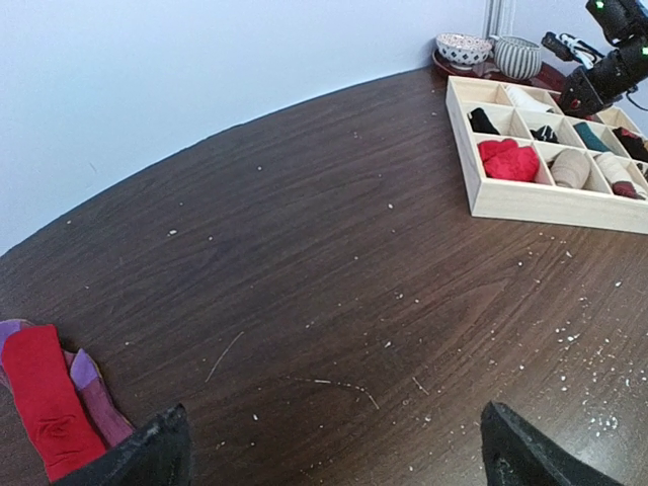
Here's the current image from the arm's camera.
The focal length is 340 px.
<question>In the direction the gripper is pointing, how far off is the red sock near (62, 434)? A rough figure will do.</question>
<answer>5 cm.</answer>
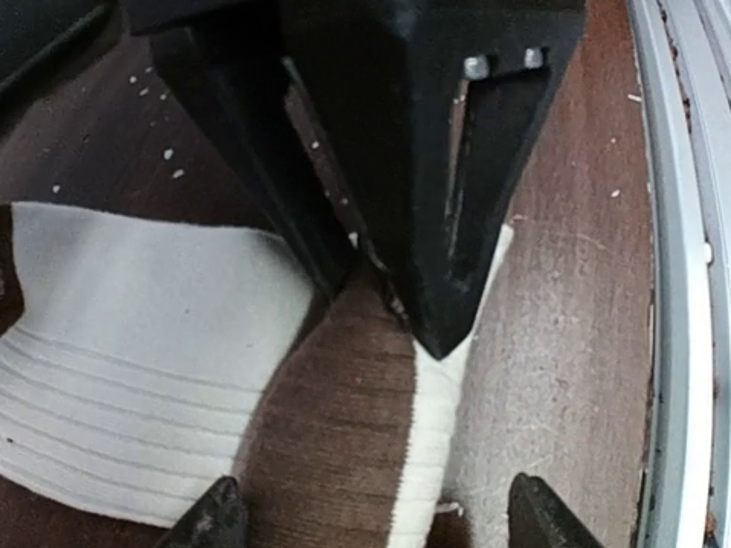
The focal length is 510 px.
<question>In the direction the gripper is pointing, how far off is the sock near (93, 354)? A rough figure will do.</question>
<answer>3 cm.</answer>
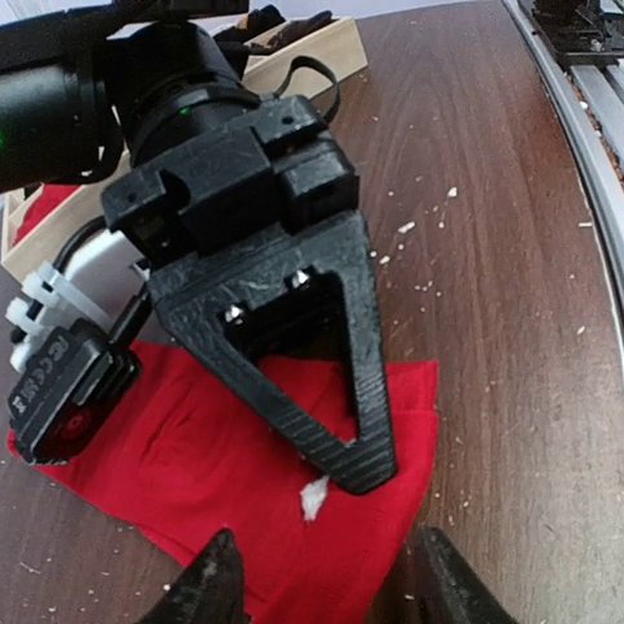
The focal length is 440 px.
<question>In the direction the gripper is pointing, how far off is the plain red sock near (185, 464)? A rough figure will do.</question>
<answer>5 cm.</answer>
